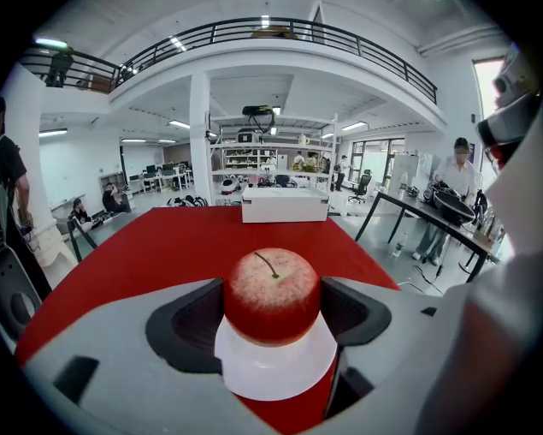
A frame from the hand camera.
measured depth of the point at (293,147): 1.75 m
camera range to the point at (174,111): 2.66 m
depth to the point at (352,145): 4.94 m
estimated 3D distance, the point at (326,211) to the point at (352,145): 6.73 m
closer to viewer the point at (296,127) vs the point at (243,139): the point at (243,139)
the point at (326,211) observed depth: 0.36 m
